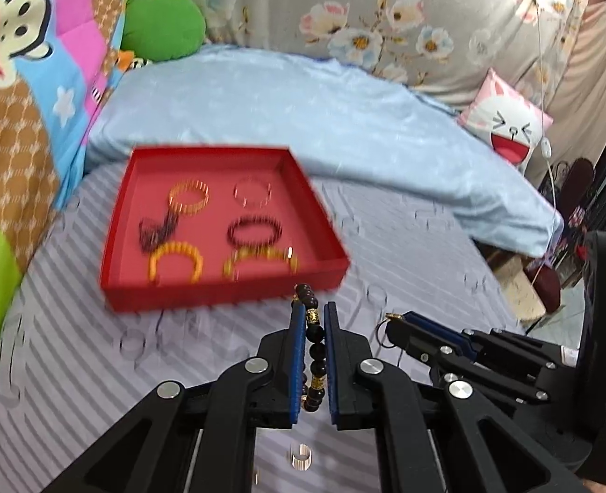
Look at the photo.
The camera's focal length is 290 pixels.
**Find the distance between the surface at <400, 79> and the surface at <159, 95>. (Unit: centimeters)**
About 103.0 cm, straight-line.

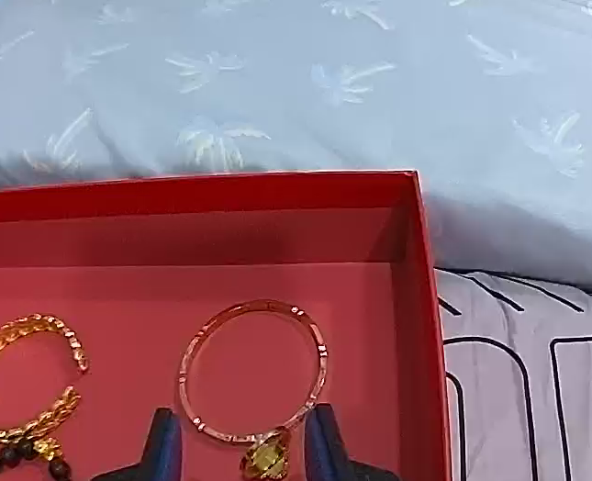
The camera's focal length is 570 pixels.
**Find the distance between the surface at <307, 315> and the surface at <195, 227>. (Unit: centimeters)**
About 5.9 cm, straight-line.

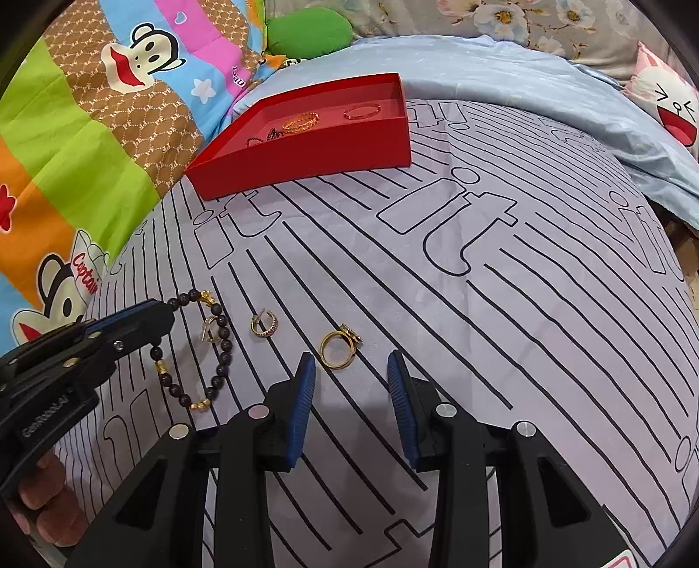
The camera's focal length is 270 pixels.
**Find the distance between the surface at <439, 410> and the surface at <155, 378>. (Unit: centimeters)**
About 19.5 cm, straight-line.

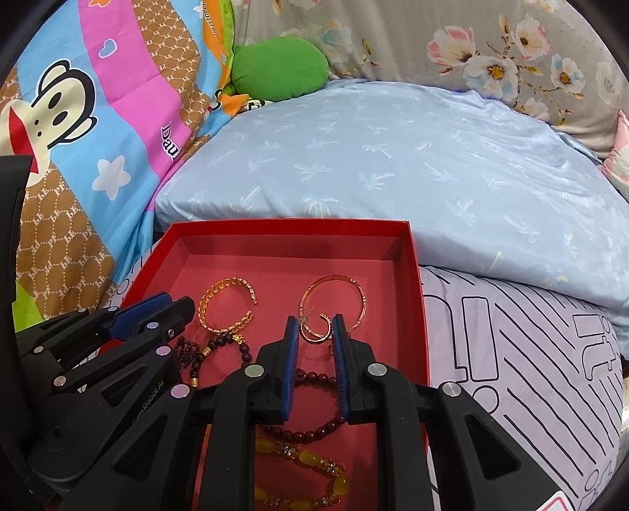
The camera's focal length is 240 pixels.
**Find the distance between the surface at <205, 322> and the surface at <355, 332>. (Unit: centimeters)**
About 13.0 cm, straight-line.

